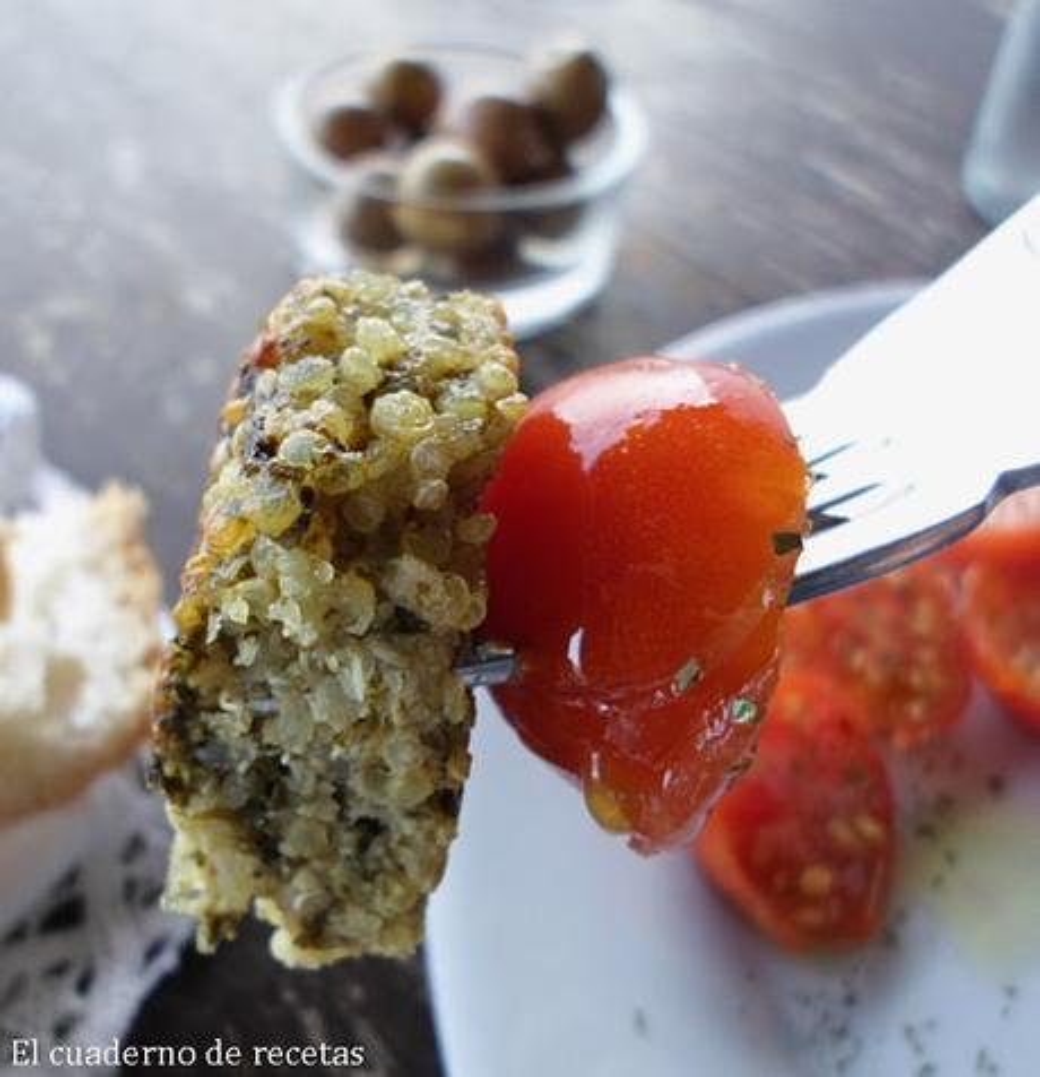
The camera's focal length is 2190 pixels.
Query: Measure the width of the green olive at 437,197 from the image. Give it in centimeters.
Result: 2.1
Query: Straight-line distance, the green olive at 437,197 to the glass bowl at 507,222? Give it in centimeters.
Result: 1.6
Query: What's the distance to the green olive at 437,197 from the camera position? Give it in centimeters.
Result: 44.3
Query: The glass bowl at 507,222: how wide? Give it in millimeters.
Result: 71
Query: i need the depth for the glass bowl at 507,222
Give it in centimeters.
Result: 45.0
